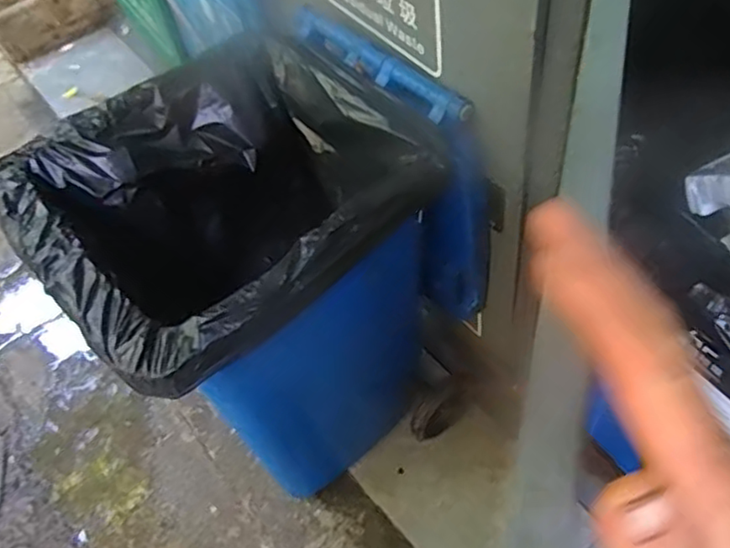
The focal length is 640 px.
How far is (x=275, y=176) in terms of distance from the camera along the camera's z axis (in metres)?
1.137

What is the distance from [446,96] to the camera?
2.925 feet

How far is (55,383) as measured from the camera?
1.726 meters

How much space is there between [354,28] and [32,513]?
127.3 centimetres

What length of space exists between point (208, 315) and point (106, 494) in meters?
0.992

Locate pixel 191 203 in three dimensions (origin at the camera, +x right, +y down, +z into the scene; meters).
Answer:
(-0.281, -0.114, 1.076)

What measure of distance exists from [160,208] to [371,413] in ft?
1.941

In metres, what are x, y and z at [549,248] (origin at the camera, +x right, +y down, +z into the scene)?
(0.052, -0.007, 0.175)

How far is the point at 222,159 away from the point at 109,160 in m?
0.166

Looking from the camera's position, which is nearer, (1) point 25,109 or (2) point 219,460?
(2) point 219,460

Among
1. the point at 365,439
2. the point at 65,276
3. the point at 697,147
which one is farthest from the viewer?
the point at 365,439

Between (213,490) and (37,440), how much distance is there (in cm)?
49.3

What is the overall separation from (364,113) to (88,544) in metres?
1.135

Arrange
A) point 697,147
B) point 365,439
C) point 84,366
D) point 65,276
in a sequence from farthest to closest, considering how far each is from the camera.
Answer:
point 84,366 > point 365,439 > point 697,147 > point 65,276

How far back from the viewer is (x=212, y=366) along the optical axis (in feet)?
2.423

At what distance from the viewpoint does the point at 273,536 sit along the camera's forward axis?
4.493 ft

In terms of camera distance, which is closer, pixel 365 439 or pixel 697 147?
pixel 697 147

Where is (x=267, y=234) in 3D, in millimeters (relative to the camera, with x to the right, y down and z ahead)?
(-179, -73, 1216)

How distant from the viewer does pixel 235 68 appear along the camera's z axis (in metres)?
1.034

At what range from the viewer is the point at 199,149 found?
1.039 m

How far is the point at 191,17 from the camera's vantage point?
1.850m

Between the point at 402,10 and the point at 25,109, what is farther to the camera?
the point at 25,109

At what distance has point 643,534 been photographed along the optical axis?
147 mm
